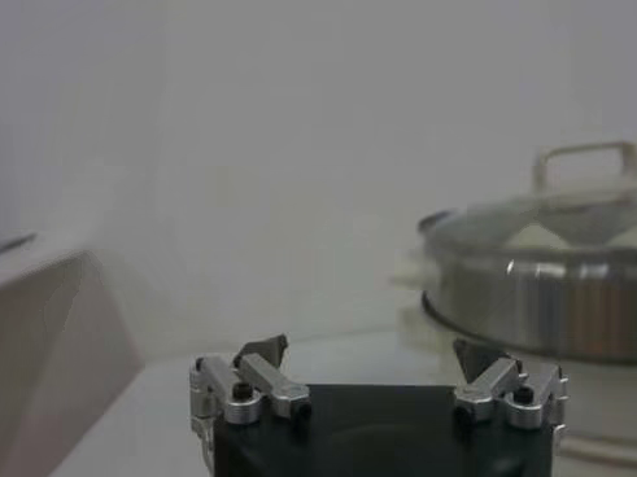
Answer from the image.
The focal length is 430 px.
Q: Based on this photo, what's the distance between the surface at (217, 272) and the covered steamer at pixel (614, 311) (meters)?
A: Just about 0.569 meters.
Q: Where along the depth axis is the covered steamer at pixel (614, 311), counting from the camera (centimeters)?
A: It's about 24.5 centimeters away.
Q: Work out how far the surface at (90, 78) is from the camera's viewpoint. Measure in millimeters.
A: Estimated at 652 millimeters.
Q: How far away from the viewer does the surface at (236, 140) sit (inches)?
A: I'd estimate 26.1 inches.
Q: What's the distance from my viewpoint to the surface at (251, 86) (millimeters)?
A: That's 648 millimeters.
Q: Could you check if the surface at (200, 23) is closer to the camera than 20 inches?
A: no
